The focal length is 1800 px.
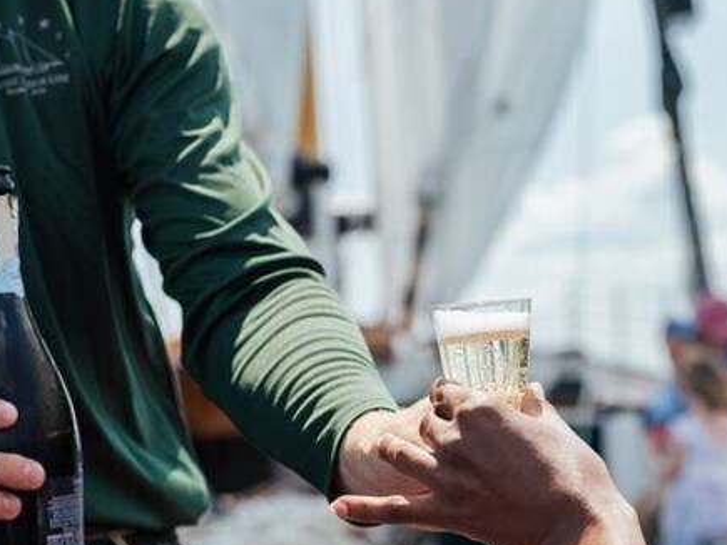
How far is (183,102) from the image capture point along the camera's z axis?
1846 mm

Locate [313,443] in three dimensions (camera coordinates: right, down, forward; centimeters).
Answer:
(-5, 16, 167)

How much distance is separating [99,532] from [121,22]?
0.51m

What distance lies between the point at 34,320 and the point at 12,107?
0.83 feet

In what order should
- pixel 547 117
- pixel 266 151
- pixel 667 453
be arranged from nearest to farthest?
pixel 667 453 < pixel 266 151 < pixel 547 117

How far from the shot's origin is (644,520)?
8.81 metres

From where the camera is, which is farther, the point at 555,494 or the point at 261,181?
the point at 261,181

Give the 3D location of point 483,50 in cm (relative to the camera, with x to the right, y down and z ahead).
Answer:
(90, -164, 1345)

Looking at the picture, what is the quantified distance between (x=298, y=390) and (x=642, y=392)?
1344 centimetres

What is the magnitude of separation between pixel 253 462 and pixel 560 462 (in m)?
6.60

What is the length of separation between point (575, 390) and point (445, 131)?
9.76ft

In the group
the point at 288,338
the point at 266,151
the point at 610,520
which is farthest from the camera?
the point at 266,151

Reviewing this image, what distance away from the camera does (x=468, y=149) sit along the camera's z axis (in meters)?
13.4

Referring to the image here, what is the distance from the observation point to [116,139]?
1857 mm

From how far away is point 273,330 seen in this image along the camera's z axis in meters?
1.74

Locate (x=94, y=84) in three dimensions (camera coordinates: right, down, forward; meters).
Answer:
(-0.27, -0.19, 1.84)

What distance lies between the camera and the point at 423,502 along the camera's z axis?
56.2 inches

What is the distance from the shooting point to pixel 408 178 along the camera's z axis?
1407cm

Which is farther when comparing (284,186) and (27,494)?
(284,186)

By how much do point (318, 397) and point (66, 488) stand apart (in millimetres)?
265

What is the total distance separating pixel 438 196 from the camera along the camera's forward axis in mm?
13589

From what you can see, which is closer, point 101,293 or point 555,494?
point 555,494

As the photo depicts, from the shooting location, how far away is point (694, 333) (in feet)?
26.7
